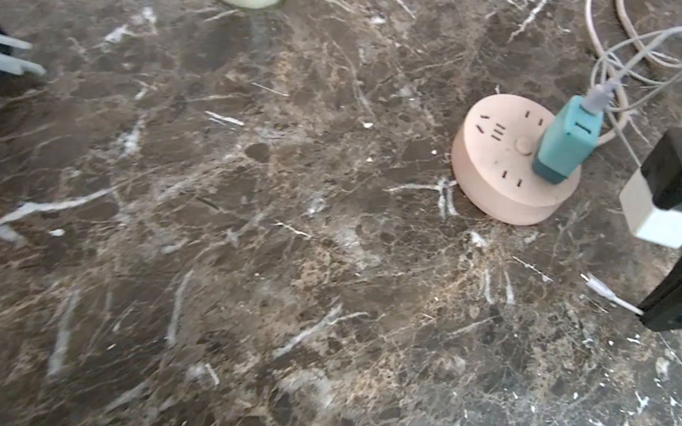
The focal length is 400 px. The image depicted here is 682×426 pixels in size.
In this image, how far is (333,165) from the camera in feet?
1.006

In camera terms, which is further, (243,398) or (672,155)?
(243,398)

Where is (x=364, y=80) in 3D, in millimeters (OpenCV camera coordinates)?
(23, -104, 349)

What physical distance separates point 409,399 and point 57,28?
0.342 m

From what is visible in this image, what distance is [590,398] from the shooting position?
24.3cm

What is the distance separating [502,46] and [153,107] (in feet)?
1.026

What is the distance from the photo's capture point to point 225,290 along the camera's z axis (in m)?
0.258

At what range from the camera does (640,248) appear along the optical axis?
301 mm

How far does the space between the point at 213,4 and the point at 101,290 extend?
231 millimetres

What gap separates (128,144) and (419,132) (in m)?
0.204

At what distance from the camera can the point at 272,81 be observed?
1.102 feet

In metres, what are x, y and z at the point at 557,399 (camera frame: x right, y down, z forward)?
(0.144, 0.117, 0.241)

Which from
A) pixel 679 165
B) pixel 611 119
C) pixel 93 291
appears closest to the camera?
pixel 679 165

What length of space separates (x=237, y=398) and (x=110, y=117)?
0.194 meters

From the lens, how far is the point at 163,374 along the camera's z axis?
0.235 metres

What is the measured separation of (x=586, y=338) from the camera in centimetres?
26.2

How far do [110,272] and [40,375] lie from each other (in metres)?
0.056

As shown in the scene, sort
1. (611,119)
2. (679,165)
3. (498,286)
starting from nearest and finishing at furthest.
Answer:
(679,165), (498,286), (611,119)

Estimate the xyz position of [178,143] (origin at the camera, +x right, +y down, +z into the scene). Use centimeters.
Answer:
(-10.5, -4.3, 30.2)

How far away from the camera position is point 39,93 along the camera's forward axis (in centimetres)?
30.8

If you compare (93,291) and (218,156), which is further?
(218,156)

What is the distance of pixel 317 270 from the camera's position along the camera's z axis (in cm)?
26.9

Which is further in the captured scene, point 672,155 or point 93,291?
point 93,291
